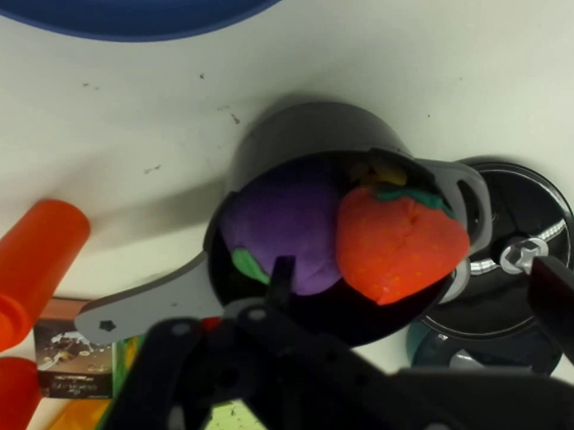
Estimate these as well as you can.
Okay, how far behind point <445, 411> does the black pot at <321, 128> sit?
Answer: ~4.3 in
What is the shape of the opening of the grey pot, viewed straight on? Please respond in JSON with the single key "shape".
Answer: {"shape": "round"}
What distance separates the strawberry at <399, 248> from the camera?
Answer: ~6.6 in
Is point <336, 364> or is the eggplant at <285, 224> the farther one from the camera?
Answer: the eggplant at <285, 224>
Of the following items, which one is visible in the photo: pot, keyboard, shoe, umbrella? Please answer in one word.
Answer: Pot
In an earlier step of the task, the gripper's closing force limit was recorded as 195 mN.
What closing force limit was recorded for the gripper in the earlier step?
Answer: 195 mN
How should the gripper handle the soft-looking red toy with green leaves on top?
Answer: Grasp it gently, without squeezing hard.
